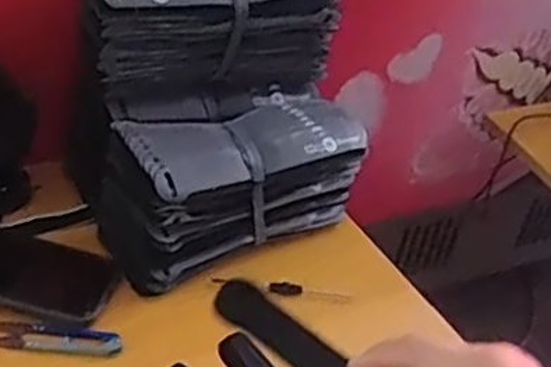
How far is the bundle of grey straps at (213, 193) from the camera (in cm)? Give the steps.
Opposite edges: (93, 205), (365, 156)
True size ≈ 23.1 cm
Apparent size = √((365 - 93)² + (205 - 156)²) = 276 px
Focal length ≈ 790 px
Distance from the camera = focal length · true size / apparent size = 790 · 23.1 / 276 = 66.1 cm
